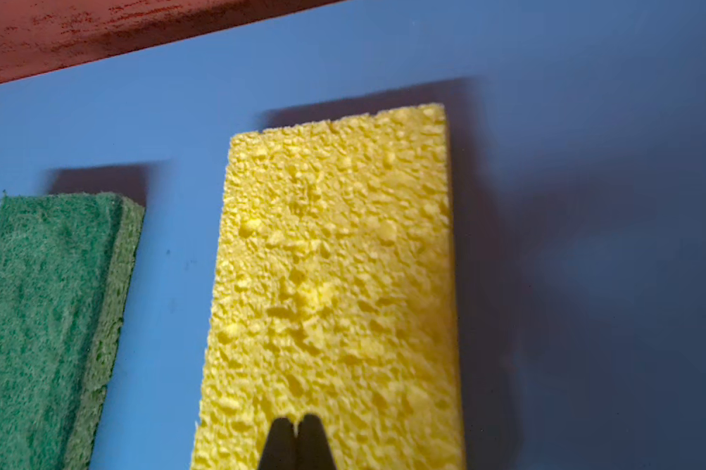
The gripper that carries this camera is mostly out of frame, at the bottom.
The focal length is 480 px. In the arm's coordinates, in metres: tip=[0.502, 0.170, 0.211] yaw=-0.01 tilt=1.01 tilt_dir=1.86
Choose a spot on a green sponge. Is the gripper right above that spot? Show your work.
Green sponge: pixel (38, 357)
Spot straight below the gripper: (339, 443)
Error right in the image ≈ -0.112 m
Error up in the image ≈ 0.026 m
Image right, in the arm's axes = (cos(yaw), sin(yaw)) = (cos(-0.01), sin(-0.01)) = (1.000, -0.010)
Image up, in the arm's axes = (-sin(yaw), cos(yaw)) = (0.010, 1.000)
Move = error right × image right + error up × image up = -0.112 × (1.000, -0.010) + 0.026 × (0.010, 1.000) = (-0.112, 0.027) m
New position = tip + move = (0.502, 0.170) + (-0.112, 0.027) = (0.390, 0.197) m
Length of the move = √((-0.112)² + 0.027²) = 0.115 m
Lined up (within 0.02 m)? 0.115 ≥ 0.02, so no
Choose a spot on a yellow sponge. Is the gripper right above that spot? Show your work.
Yellow sponge: pixel (333, 321)
Spot straight below the gripper: (339, 443)
Error right in the image ≈ 0.001 m
Error up in the image ≈ 0.028 m
Image right, in the arm's axes = (cos(yaw), sin(yaw)) = (cos(-0.01), sin(-0.01)) = (1.000, -0.010)
Image up, in the arm's axes = (-sin(yaw), cos(yaw)) = (0.010, 1.000)
Move = error right × image right + error up × image up = 0.001 × (1.000, -0.010) + 0.028 × (0.010, 1.000) = (0.001, 0.028) m
New position = tip + move = (0.502, 0.170) + (0.001, 0.028) = (0.503, 0.198) m
Length of the move = √(0.001² + 0.028²) = 0.028 m
Lined up (within 0.02 m)? 0.028 ≥ 0.02, so no
